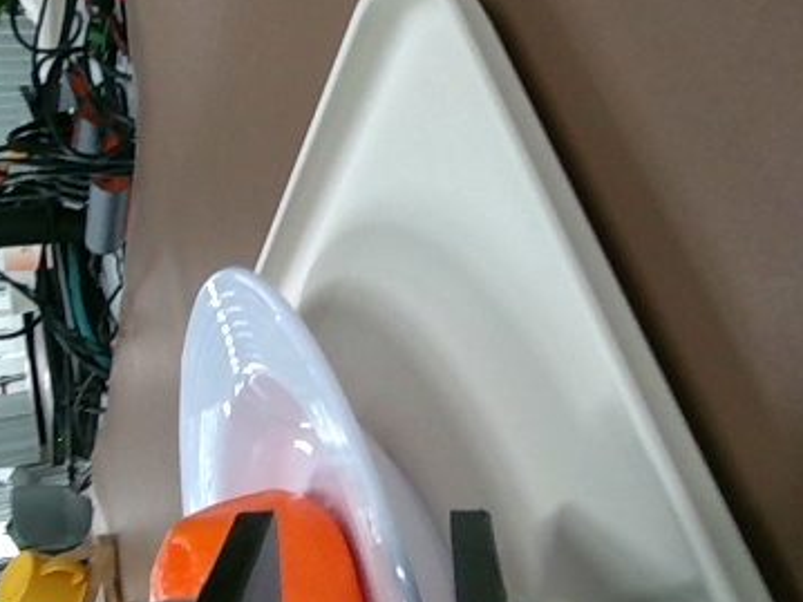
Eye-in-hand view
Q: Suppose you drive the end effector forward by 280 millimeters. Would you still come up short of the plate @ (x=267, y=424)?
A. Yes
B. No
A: B
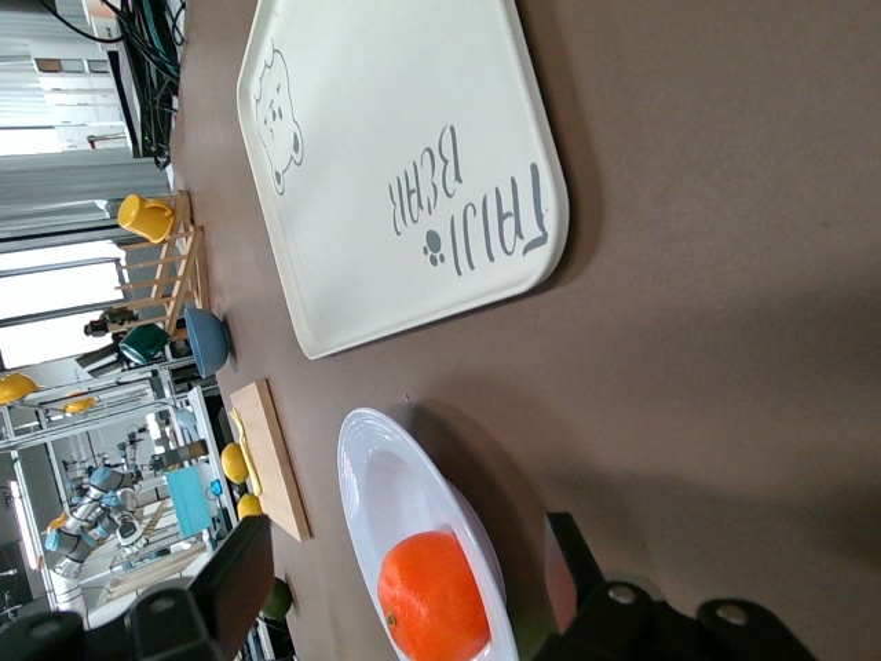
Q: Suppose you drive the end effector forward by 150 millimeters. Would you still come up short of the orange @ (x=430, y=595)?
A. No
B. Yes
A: A
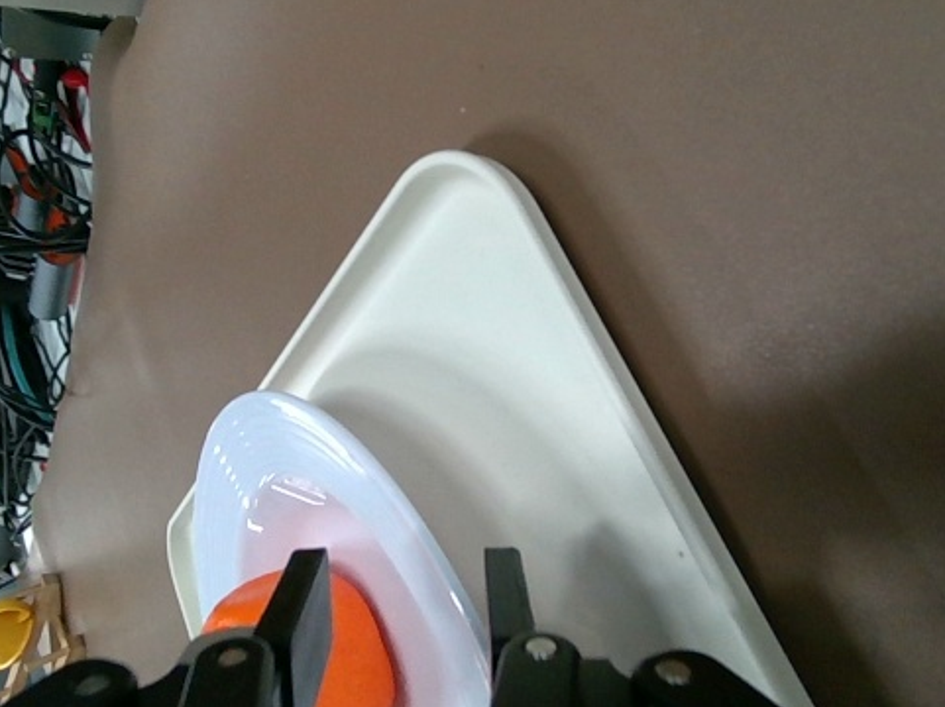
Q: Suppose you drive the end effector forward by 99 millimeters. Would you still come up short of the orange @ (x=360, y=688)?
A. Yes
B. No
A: B
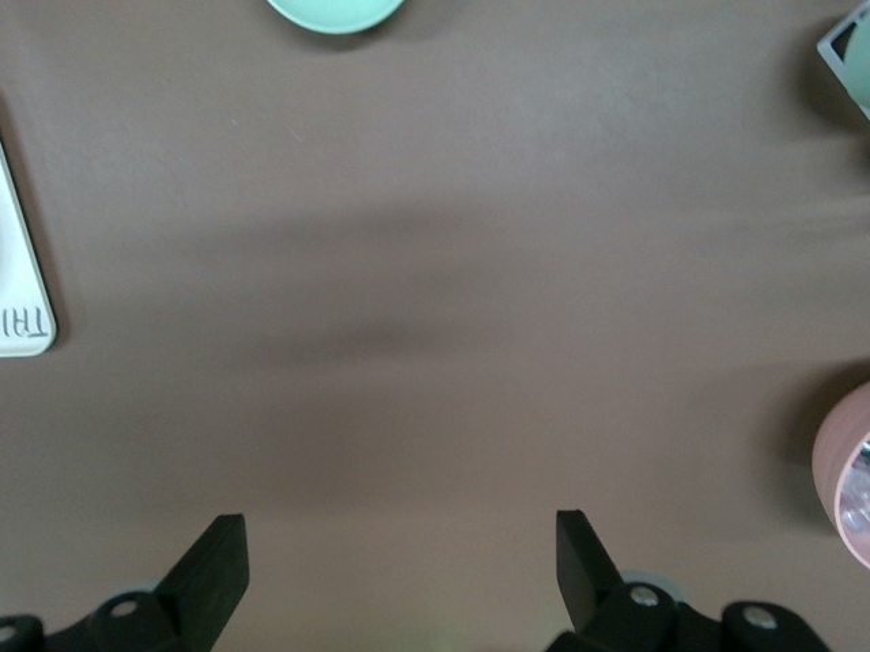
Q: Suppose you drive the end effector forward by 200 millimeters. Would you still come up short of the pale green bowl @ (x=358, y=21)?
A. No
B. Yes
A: B
